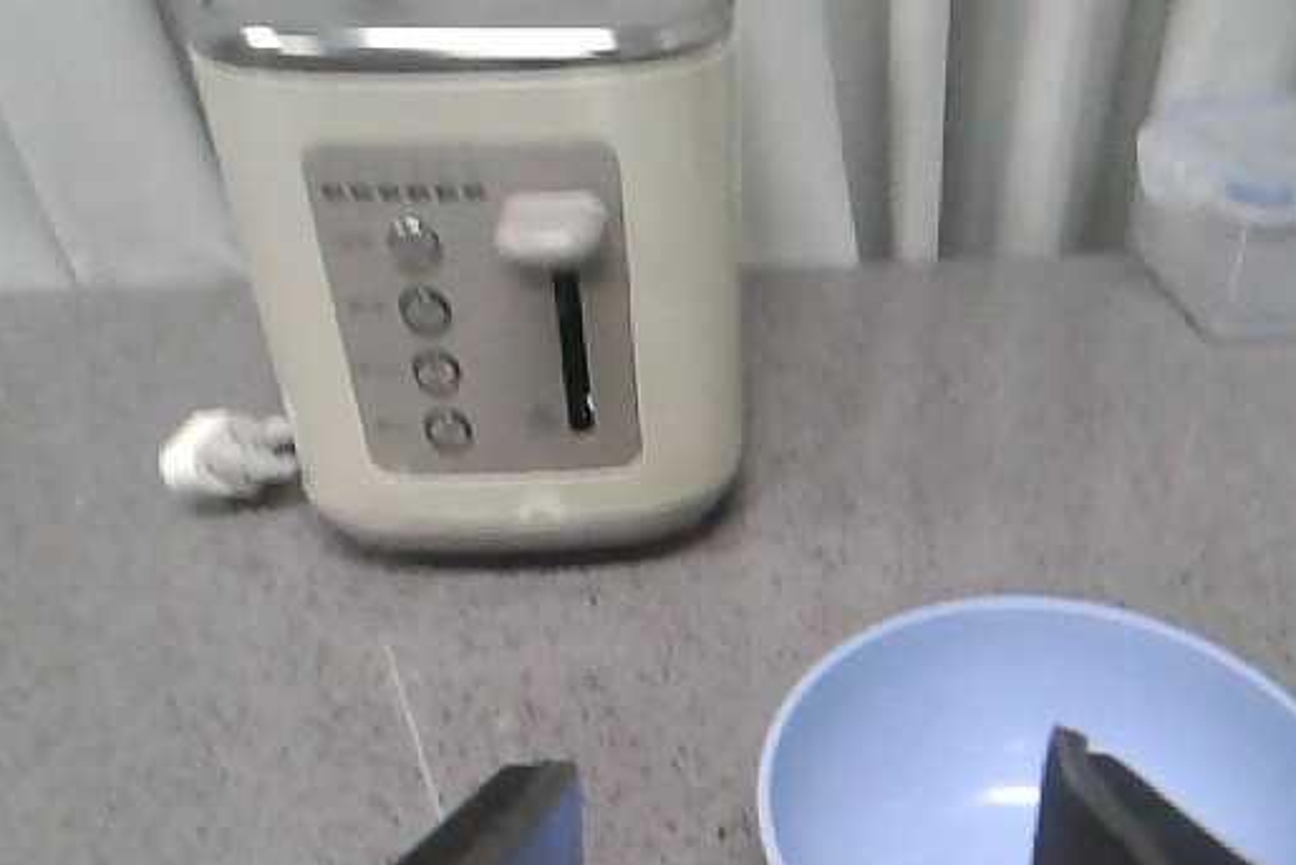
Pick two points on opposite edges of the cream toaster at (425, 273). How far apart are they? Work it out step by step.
True span ≈ 14.0 cm
Opposite edges: (250, 277), (734, 267)
Apparent span = √((734 - 250)² + (277 - 267)²) = 484 px
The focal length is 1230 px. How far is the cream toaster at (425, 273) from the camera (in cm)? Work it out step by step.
Depth = focal length · true span / apparent span = 1230 · 14.0 / 484 = 35.6 cm
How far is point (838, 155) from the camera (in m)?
0.60
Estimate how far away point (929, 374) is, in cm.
53.8
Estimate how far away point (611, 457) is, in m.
0.39
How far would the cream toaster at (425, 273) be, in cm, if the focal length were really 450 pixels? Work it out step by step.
Depth = focal length · true span / apparent span = 450 · 14.0 / 484 = 13.0 cm
